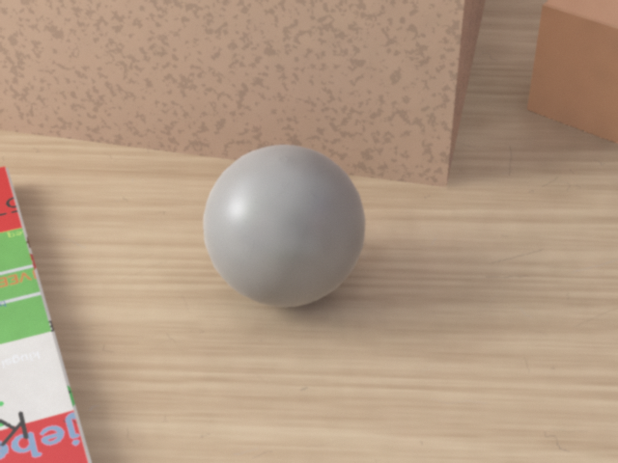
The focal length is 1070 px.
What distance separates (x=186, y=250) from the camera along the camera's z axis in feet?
1.343

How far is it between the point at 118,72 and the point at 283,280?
0.453 ft

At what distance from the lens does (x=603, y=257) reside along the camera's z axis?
0.405 metres

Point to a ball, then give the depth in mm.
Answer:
(284, 226), 347 mm

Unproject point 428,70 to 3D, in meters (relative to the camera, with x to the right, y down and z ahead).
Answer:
(0.045, -0.061, 0.408)

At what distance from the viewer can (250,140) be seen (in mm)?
447

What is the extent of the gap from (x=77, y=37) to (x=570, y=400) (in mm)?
239

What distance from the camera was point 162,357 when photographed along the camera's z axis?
1.199 feet

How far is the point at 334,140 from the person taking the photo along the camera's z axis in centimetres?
43.8

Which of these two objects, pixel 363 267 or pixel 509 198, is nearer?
pixel 363 267

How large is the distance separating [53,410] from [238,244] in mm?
78

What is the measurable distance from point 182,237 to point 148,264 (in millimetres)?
20

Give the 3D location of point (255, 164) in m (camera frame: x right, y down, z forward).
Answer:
(-0.018, -0.022, 0.358)

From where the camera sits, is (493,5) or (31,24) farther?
(493,5)

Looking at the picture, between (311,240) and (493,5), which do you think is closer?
(311,240)

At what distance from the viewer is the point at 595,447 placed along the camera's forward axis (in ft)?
1.098

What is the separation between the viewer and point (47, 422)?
33.0 cm

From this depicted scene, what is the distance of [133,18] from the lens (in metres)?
0.423
